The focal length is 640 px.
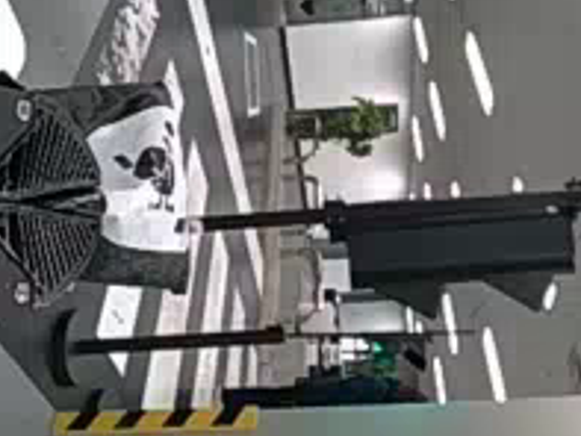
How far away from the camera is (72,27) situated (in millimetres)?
2879

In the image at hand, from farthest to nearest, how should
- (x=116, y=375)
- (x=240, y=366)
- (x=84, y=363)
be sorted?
(x=240, y=366), (x=116, y=375), (x=84, y=363)

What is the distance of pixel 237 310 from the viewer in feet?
20.261

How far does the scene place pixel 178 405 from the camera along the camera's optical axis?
4194 mm

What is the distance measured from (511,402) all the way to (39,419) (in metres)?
1.730

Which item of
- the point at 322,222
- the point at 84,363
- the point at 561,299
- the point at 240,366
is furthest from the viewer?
the point at 240,366

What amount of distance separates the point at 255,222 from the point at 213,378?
3.480m

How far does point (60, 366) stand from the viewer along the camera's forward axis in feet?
8.418

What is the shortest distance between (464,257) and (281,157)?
5.479m

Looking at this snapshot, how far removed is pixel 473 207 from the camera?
2015 millimetres

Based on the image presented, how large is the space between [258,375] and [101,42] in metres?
4.980

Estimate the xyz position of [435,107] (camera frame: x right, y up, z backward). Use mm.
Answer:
(1523, 1169, -6702)

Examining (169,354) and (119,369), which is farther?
(169,354)

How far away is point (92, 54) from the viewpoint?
10.141 ft

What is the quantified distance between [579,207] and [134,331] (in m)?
2.362

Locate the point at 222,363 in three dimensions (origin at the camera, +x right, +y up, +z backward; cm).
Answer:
(-58.7, -126.3, -560.0)

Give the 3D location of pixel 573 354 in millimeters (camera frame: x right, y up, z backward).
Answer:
(1995, -968, -4497)

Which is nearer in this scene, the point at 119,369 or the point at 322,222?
the point at 322,222

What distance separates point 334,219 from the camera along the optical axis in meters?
2.016

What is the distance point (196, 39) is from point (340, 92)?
2.225m

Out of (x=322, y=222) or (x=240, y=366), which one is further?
(x=240, y=366)

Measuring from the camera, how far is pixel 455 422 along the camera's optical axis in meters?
2.303

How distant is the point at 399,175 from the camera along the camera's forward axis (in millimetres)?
6925
